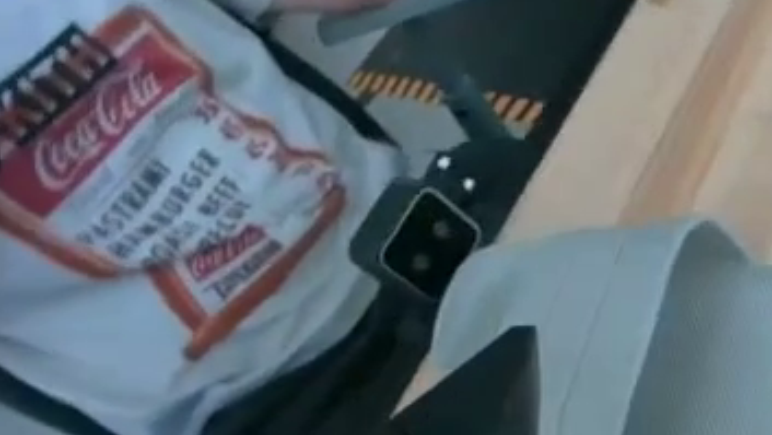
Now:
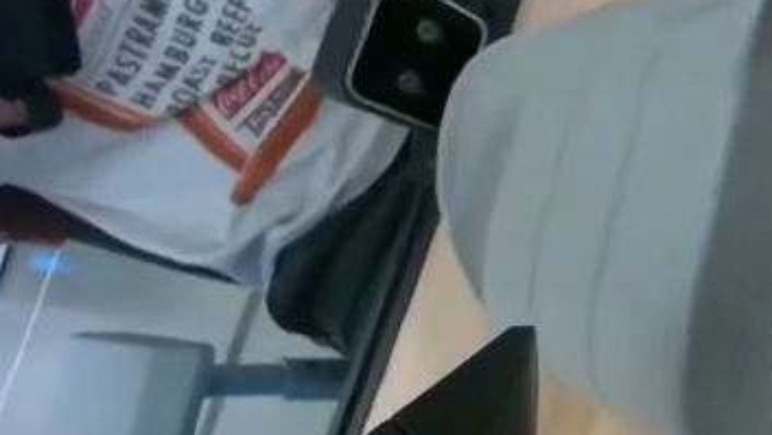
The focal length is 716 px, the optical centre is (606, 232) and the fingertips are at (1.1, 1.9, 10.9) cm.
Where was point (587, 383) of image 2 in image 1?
out of view
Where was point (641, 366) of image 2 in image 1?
out of view
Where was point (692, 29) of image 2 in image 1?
[641, 249]
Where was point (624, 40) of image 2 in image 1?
[597, 251]
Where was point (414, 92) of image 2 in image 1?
[422, 270]
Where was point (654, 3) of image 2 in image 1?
[615, 234]
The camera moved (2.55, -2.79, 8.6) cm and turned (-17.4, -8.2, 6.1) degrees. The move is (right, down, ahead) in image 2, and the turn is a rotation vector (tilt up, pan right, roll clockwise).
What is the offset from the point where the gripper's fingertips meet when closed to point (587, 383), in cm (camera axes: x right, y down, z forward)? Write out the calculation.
Same point in image 1: out of view, so can't triangulate
Depth ~ 15.0 cm
Right of the camera = (x - centre x) * depth / focal length = (587 - 606) * 15.0 / 716 = -0.4 cm
Down from the camera = (y - centre y) * depth / focal length = (383 - 232) * 15.0 / 716 = 3.2 cm
From the fingertips = (right, down, depth) - fingertips = (-0.4, 3.2, 15.0) - (1.1, 1.9, 10.9) = (-1.5, 1.3, 4.1) cm
Is that point where the fingertips would close? no
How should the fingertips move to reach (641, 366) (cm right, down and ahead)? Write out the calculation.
Same point in image 1: out of view, so can't triangulate
Depth ~ 13.6 cm
Right of the camera = (x - centre x) * depth / focal length = (641 - 606) * 13.6 / 716 = 0.7 cm
Down from the camera = (y - centre y) * depth / focal length = (366 - 232) * 13.6 / 716 = 2.5 cm
From the fingertips = (right, down, depth) - fingertips = (0.7, 2.5, 13.6) - (1.1, 1.9, 10.9) = (-0.4, 0.6, 2.7) cm
Is that point where the fingertips would close? no
